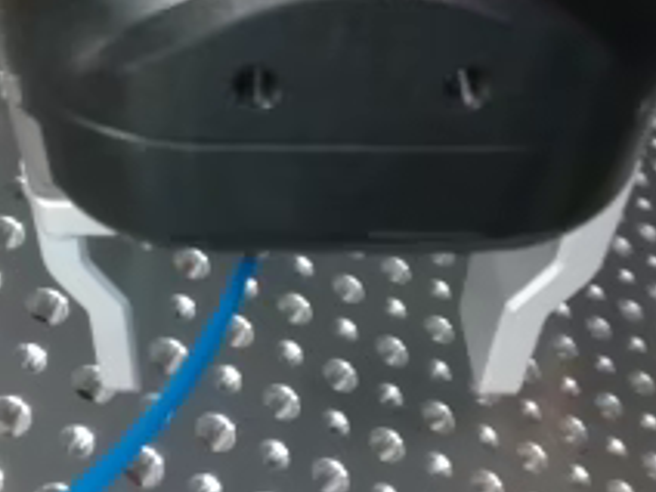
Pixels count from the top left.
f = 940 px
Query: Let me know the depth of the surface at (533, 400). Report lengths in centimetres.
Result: Maybe 25.9 centimetres.
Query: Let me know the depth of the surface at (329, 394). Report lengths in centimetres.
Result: Maybe 22.2 centimetres.
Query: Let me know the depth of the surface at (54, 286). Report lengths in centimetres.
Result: Maybe 19.9 centimetres.
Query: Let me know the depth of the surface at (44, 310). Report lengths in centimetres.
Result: Maybe 19.7 centimetres.
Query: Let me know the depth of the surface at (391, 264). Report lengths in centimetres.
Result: Maybe 25.9 centimetres.
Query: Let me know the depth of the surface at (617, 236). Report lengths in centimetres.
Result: Maybe 33.1 centimetres.
